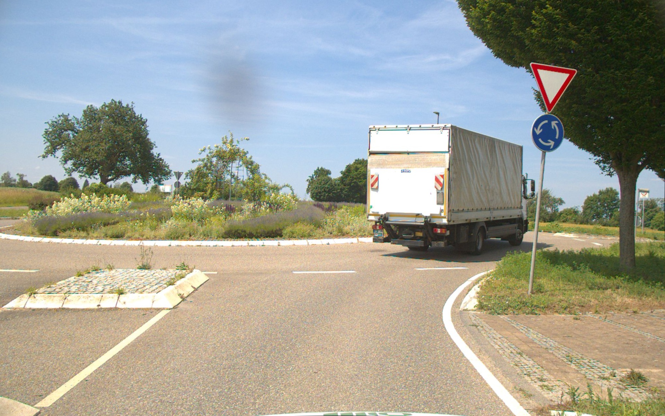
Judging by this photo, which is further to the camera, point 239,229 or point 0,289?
point 239,229

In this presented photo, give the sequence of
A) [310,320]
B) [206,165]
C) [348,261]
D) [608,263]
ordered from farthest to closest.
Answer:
[206,165] → [348,261] → [608,263] → [310,320]

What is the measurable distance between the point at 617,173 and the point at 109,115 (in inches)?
2548

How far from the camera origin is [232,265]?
1353 cm

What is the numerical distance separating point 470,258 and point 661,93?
7.63 m

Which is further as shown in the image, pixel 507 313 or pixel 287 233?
pixel 287 233

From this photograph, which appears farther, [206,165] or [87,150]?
[87,150]

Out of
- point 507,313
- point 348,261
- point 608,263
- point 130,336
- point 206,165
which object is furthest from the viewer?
point 206,165

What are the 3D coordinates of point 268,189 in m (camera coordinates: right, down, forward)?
(-3.53, -0.72, 28.37)

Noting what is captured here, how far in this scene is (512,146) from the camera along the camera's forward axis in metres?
20.0

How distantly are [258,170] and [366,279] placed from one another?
734 inches

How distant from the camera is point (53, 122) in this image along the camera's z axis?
213 feet

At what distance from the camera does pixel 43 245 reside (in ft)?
60.7

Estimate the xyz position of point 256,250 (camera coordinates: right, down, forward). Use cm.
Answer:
(-252, 135, 1733)

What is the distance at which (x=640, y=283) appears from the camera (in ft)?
32.9

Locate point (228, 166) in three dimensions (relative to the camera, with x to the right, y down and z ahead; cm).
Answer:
(-592, -197, 3036)

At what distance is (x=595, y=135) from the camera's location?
11060mm

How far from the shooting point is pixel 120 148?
66.9m

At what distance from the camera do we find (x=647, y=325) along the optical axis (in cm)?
751

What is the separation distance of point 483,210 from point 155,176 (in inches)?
2324

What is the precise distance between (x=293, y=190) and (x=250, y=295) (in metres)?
19.4

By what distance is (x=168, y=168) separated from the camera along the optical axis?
72.9 meters

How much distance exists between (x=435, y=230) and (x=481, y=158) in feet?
11.1
